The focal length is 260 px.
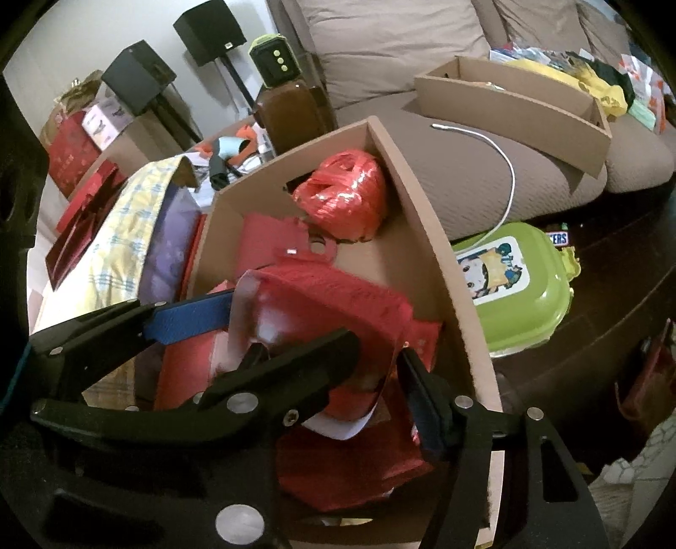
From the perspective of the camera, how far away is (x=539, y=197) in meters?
0.31

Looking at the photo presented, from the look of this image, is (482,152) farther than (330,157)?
Yes

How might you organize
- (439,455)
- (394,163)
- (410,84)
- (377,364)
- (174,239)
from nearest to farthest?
(439,455) → (377,364) → (394,163) → (174,239) → (410,84)

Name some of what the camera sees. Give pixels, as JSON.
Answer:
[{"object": "red packets", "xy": [350, 469]}]

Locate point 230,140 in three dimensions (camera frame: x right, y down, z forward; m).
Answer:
(-0.256, -0.353, 0.556)

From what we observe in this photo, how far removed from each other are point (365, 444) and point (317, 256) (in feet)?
0.72

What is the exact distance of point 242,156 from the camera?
0.55 m

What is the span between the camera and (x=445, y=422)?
0.210ft

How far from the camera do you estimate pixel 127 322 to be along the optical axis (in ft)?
0.29

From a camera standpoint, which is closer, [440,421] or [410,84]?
[440,421]

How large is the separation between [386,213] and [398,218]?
0.02 metres

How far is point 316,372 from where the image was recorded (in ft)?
0.22

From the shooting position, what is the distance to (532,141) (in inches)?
11.31

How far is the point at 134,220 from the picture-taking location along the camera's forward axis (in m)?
0.21

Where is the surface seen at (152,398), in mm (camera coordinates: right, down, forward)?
(-154, 102, 167)

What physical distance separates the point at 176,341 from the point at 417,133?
1.530ft

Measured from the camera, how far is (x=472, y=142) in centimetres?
34.0

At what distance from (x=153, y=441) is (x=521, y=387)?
68.4 centimetres
